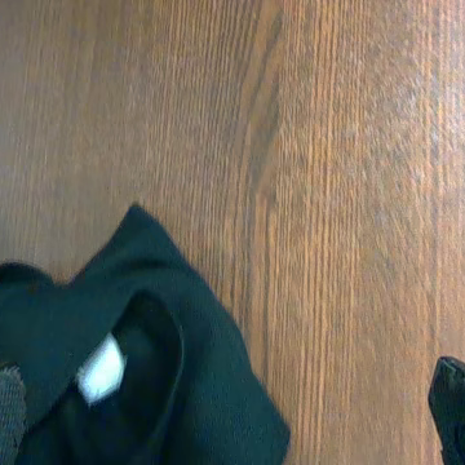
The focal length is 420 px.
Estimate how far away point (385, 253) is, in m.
0.186
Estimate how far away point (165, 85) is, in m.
0.253
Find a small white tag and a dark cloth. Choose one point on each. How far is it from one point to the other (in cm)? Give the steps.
Small white tag: pixel (98, 376), depth ≈ 18.7 cm
Dark cloth: pixel (187, 413), depth ≈ 17.5 cm
Offset in the image plane ≈ 4.3 cm
Depth offset = 18.7 - 17.5 = 1.2 cm
Straight-line distance = √(offset in the image plane² + depth offset²) = √(4.3² + 1.2²) = 4.5 cm
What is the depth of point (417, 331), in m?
0.176
